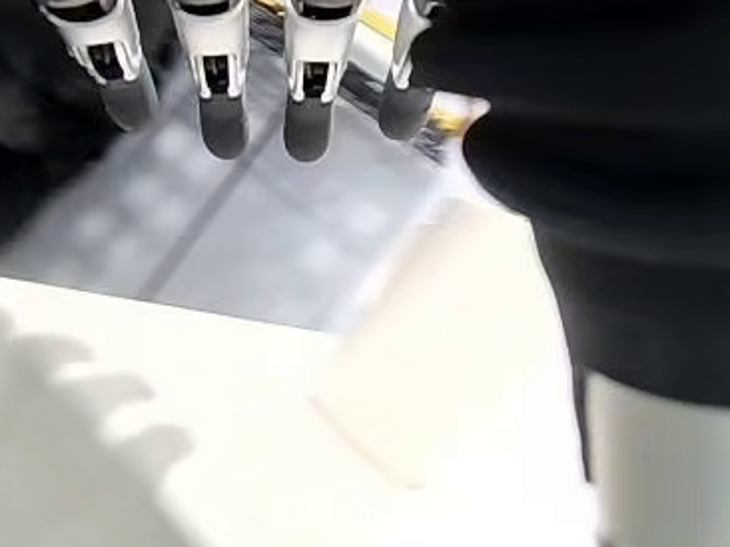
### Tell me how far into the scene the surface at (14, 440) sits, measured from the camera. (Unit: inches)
Around 7.4in

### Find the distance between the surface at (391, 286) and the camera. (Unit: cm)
Around 33.4cm

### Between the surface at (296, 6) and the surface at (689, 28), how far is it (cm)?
Around 11.1cm

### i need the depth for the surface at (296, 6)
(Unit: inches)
Around 5.7in

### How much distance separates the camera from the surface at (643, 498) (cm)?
Around 8.2cm

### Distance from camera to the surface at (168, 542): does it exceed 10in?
No

